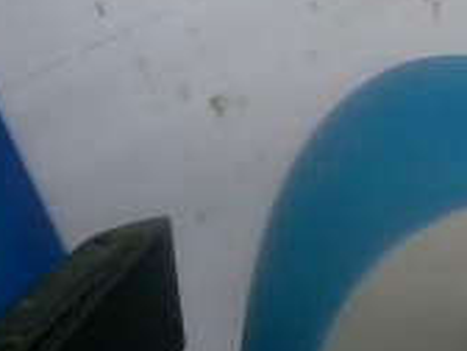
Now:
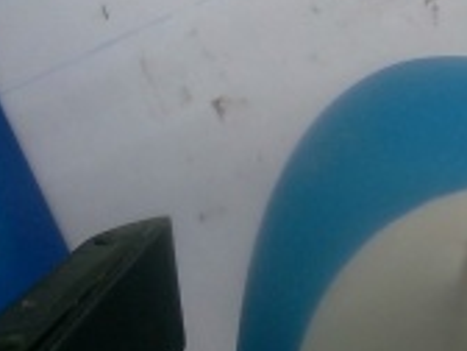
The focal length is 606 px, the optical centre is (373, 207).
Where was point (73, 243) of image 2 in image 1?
[71, 244]
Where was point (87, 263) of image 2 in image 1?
on the gripper
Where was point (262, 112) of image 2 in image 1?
[261, 110]
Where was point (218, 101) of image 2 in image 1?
[216, 99]
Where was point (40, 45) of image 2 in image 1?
[34, 43]
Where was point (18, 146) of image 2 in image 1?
[12, 145]
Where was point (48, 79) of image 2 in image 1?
[43, 77]
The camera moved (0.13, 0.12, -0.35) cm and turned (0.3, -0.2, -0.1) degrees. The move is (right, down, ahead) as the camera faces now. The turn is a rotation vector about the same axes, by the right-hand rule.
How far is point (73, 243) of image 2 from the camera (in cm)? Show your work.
Match in image 1: (71, 244)
Lens distortion: small
Corrected for the turn = (71, 244) rotated by (-0.3, 0.2, 0.1) degrees = (73, 247)
Shift in y = 247 - 243 = 4 px, too small to triangulate
Estimated depth ≈ 22.9 cm
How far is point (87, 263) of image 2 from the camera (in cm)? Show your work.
Match in image 1: it moves with the camera, so can't triangulate
Estimated depth ≈ 8.2 cm
